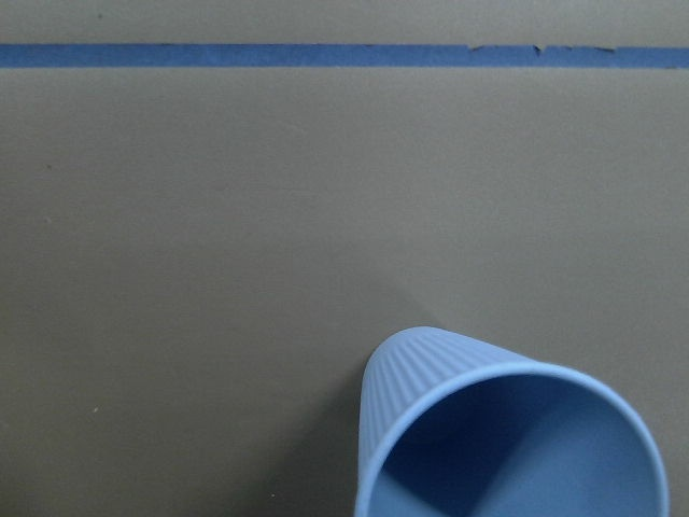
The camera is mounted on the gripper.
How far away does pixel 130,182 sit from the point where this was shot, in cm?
It's about 21.8 centimeters away.
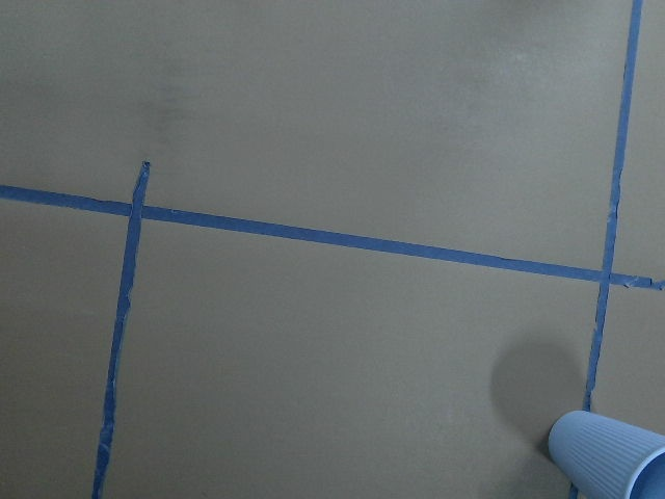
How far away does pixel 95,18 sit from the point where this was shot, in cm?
It's about 36.0 centimeters away.
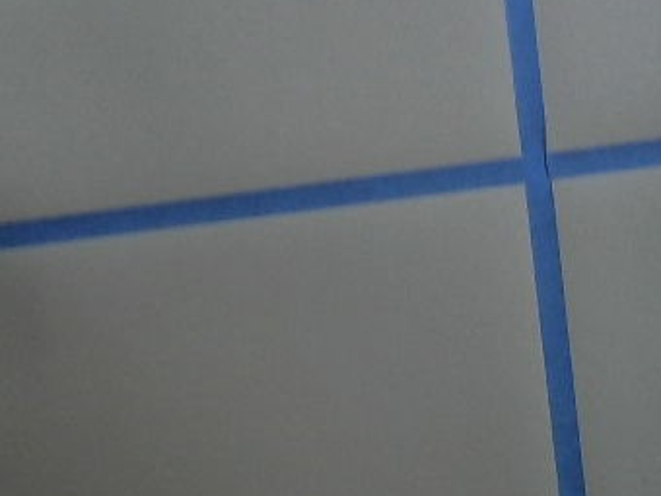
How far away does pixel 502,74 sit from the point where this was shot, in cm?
It's about 32.8 centimeters away.
